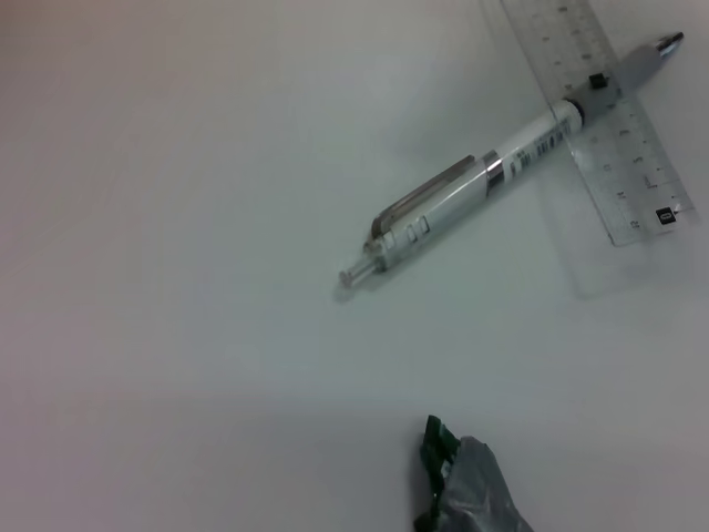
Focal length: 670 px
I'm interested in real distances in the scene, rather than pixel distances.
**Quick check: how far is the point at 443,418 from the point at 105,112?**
144 mm

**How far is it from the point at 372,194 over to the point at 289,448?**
85 mm

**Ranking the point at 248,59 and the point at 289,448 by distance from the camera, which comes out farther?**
The point at 248,59

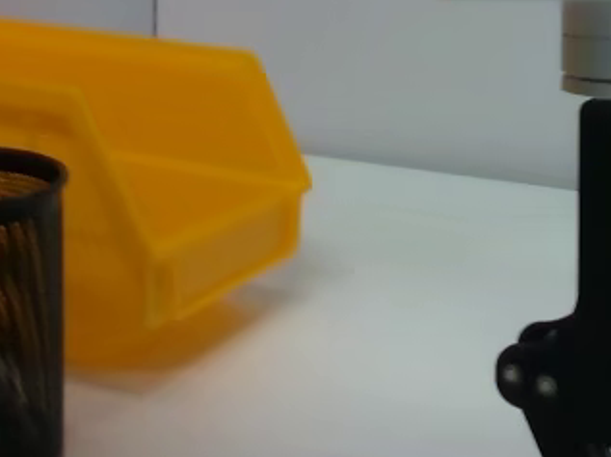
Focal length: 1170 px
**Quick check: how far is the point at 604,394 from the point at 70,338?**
267 mm

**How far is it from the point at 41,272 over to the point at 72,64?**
248 mm

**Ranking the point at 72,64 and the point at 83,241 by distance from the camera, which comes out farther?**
The point at 72,64

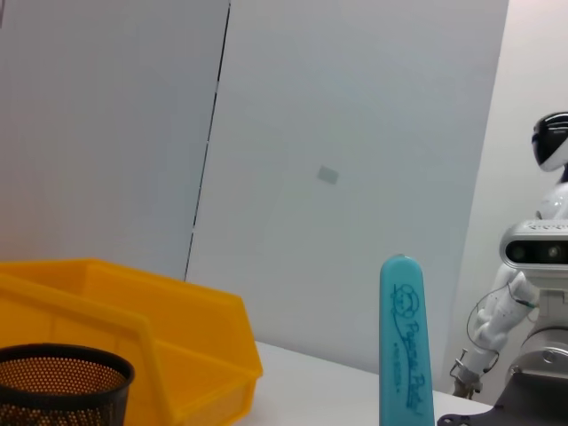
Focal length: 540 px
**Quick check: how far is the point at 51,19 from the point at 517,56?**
2261 mm

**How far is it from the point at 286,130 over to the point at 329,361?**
348 mm

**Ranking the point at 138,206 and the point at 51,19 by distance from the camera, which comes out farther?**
The point at 138,206

